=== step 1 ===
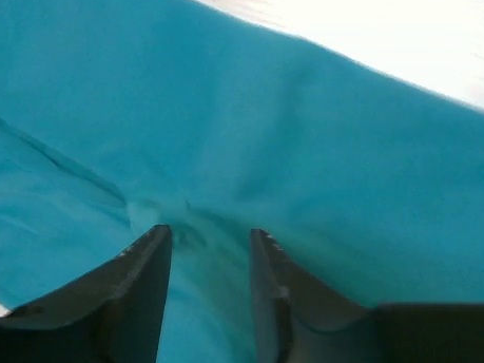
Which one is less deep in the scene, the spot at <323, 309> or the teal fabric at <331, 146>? The spot at <323, 309>
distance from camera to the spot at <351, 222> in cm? Roughly 19.4 cm
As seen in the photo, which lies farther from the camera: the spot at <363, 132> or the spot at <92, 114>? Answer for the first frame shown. The spot at <92, 114>
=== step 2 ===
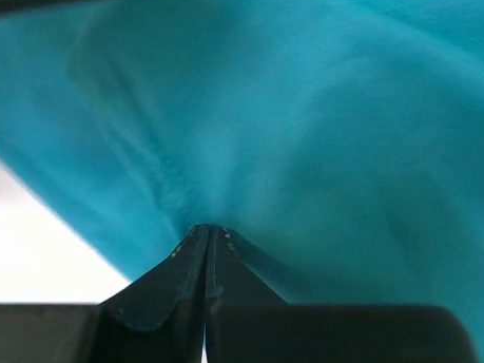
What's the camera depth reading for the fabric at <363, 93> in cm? Roughly 12.0 cm
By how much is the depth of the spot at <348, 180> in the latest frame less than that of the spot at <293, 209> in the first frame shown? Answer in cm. 7.3 cm
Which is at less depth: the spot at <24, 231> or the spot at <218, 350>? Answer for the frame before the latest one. The spot at <218, 350>
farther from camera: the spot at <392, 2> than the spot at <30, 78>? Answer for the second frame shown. No
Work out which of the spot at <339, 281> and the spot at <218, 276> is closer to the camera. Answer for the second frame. The spot at <218, 276>
